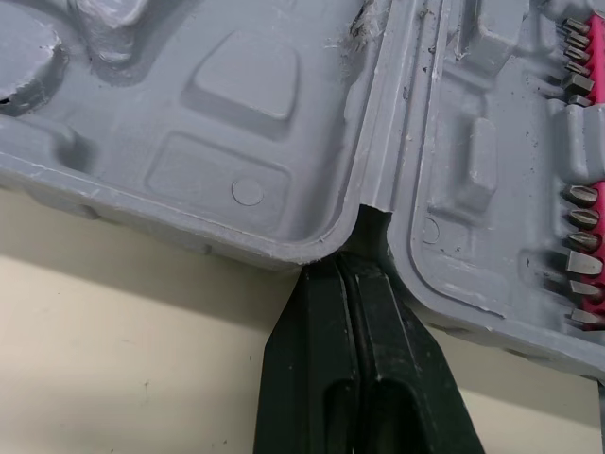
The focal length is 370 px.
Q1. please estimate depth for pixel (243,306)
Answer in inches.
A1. 4 inches

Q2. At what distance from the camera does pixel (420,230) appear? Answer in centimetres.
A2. 8 centimetres

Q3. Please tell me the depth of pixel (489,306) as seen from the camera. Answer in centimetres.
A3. 8 centimetres

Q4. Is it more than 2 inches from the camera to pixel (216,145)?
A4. yes

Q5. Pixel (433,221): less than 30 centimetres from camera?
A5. yes

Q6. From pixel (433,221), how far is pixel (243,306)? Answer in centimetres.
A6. 6 centimetres

